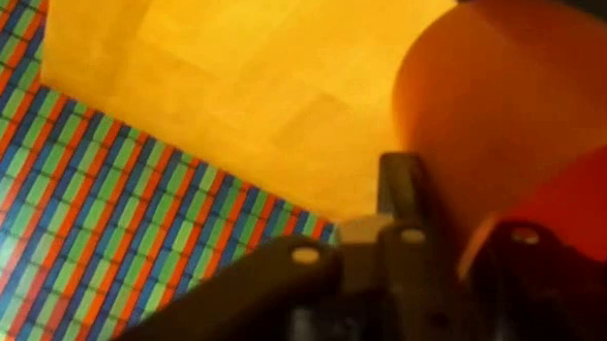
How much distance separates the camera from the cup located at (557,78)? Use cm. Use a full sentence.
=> From the viewpoint of this photo, the cup located at (557,78) is 14.5 centimeters away.
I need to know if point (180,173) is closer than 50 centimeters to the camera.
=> no
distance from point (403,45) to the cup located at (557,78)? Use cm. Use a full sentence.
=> The 3D distance between point (403,45) and the cup located at (557,78) comes to 30.8 centimeters.
